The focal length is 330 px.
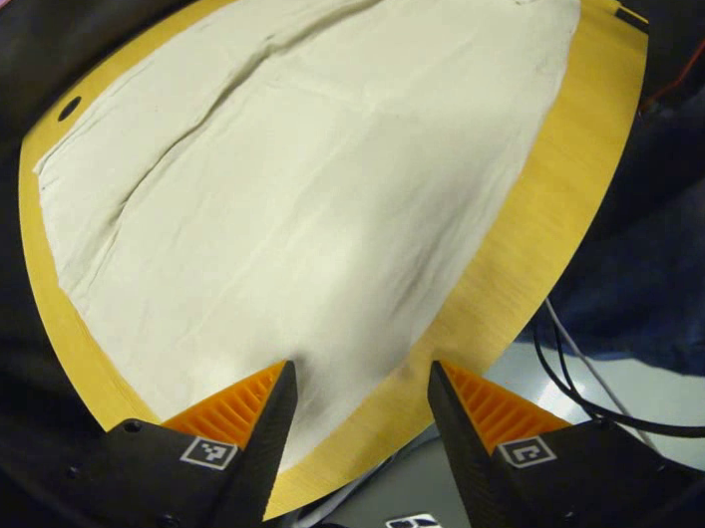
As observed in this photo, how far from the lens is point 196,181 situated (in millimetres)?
171

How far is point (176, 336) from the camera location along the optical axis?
0.523ft

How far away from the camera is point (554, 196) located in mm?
146

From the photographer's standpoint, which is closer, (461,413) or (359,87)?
(461,413)

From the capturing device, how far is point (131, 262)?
0.553ft

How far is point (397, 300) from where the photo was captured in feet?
0.485

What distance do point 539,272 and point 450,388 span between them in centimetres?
8.3

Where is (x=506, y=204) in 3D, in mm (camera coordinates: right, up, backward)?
(80, 34, -149)

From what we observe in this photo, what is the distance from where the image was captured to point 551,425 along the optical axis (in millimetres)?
78

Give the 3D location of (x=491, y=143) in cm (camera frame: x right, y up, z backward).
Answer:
(7.6, 7.3, -15.1)

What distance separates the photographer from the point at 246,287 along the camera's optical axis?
0.157 m

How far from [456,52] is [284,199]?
16.1 centimetres

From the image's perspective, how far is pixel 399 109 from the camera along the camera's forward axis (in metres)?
0.159

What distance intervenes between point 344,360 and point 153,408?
0.138 meters

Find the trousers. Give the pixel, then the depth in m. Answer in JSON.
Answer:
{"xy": [312, 171], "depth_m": 0.160}

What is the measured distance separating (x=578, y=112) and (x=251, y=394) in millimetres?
253
